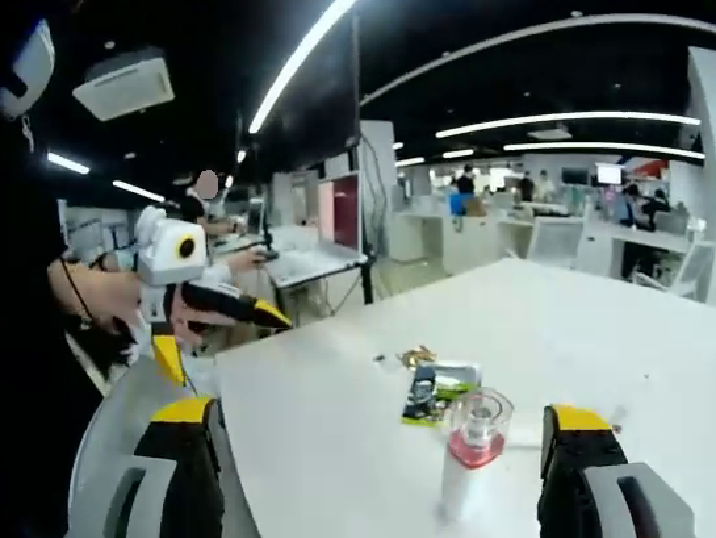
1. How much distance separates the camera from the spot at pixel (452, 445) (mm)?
About 170 mm from the camera.
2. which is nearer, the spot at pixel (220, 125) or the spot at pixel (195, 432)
The spot at pixel (195, 432) is in front.
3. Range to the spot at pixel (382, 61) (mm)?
Around 2756 mm.
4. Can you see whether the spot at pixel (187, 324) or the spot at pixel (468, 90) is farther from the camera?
The spot at pixel (468, 90), by depth.
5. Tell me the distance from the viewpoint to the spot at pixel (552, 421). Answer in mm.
The spot at pixel (552, 421) sits about 73 mm away.
